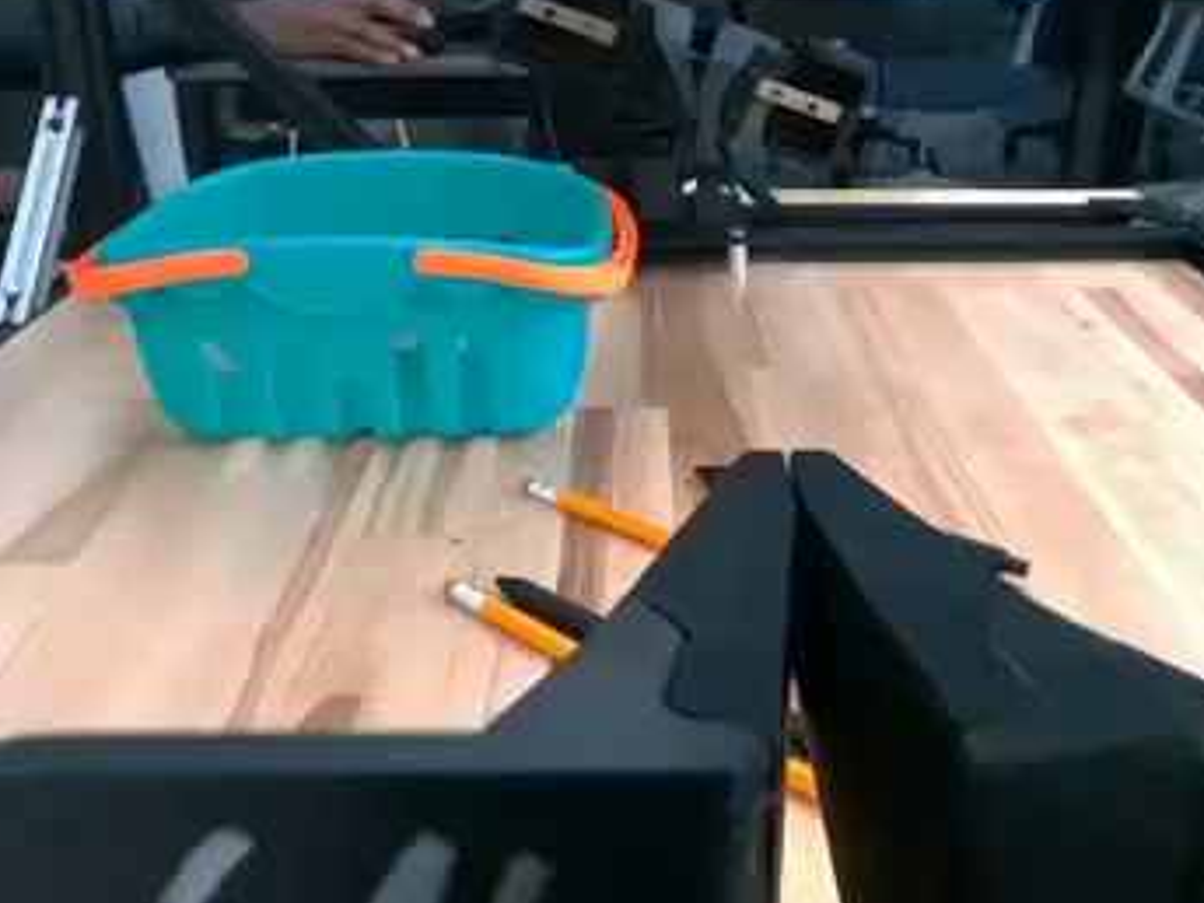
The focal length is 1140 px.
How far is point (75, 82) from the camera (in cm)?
69.7
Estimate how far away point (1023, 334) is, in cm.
65.2
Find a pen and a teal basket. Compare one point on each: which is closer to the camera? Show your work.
Pen: pixel (540, 600), depth ~ 40.4 cm
Teal basket: pixel (355, 288), depth ~ 46.0 cm
Comparison: 40.4 < 46.0
Closer: pen
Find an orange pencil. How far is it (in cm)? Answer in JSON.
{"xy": [470, 596], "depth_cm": 40.6}
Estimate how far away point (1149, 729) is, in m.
0.057
